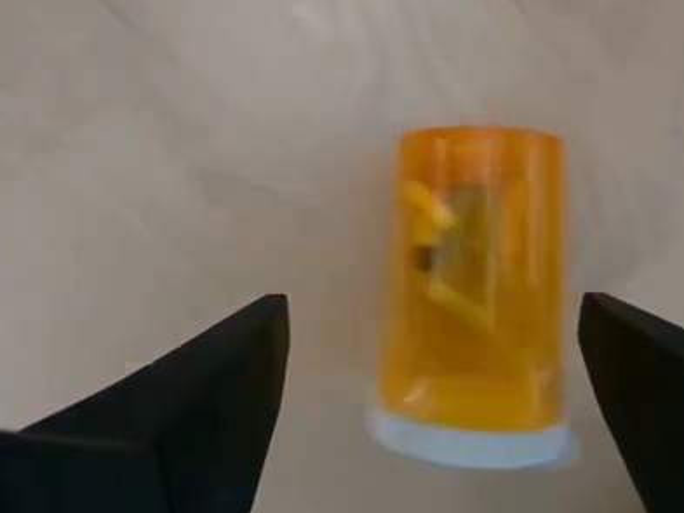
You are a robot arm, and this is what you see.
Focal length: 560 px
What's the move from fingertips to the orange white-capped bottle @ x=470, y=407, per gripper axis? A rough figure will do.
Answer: right 10 millimetres; down 28 millimetres; forward 7 millimetres
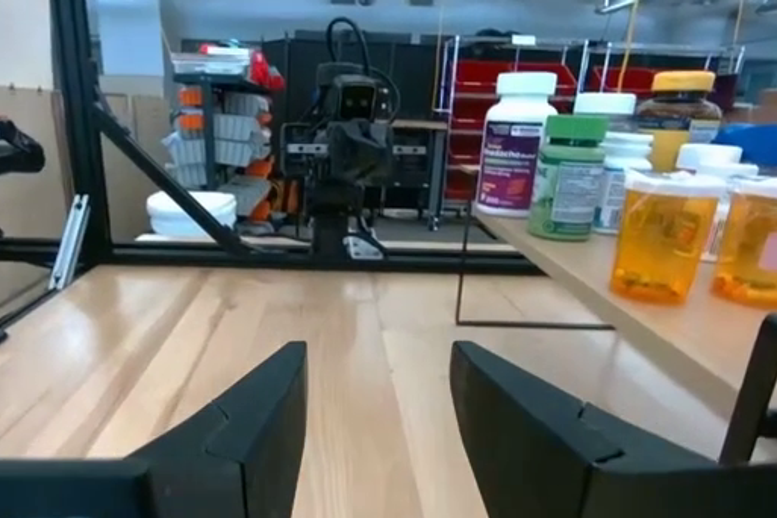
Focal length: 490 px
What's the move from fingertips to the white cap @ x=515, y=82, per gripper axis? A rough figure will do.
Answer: right 156 millimetres; up 64 millimetres; forward 378 millimetres
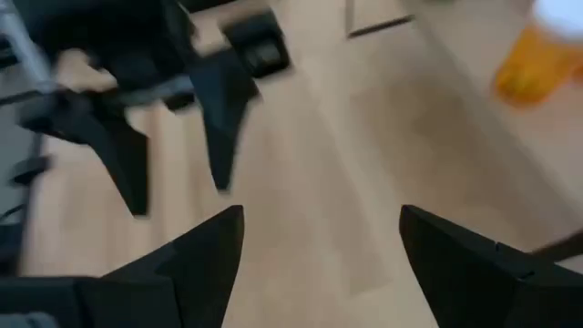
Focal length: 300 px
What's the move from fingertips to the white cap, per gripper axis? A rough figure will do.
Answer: right 140 millimetres; up 70 millimetres; forward 82 millimetres
